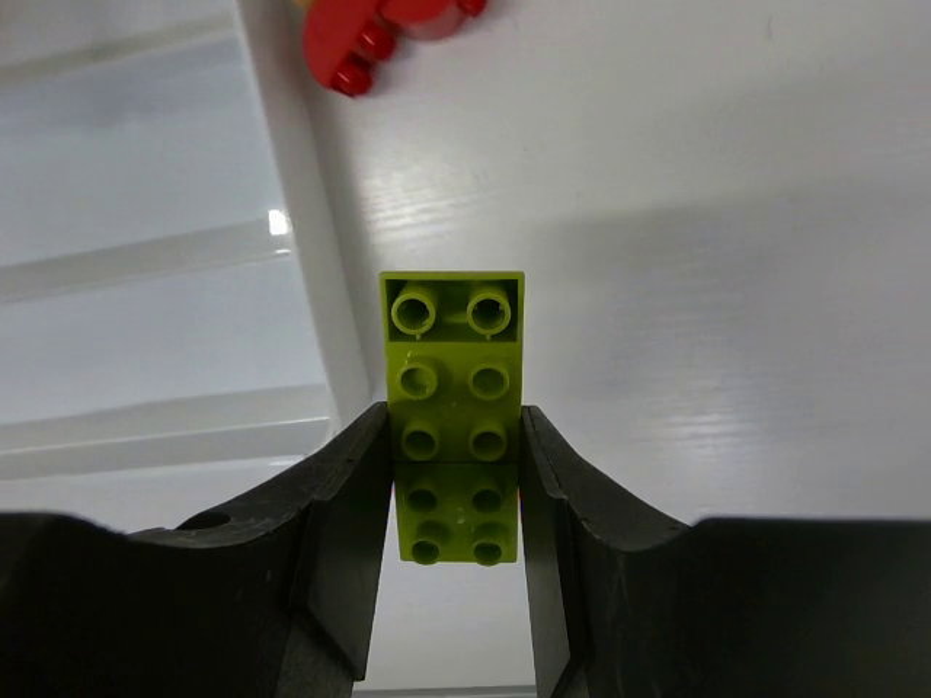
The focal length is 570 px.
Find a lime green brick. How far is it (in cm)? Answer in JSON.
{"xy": [457, 508], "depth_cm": 14.2}
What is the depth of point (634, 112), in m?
0.219
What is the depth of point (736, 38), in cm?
20.8
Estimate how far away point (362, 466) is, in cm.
10.7
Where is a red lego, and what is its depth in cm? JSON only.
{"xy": [346, 32], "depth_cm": 19.6}
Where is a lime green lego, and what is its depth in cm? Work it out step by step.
Location: (454, 326)
Edges: (390, 418), (520, 418)
Apparent span = 520 - 390 = 130 px
Physical span ≈ 3.0 cm
Depth = focal length · physical span / apparent span = 570 · 3.0 / 130 = 13.2 cm
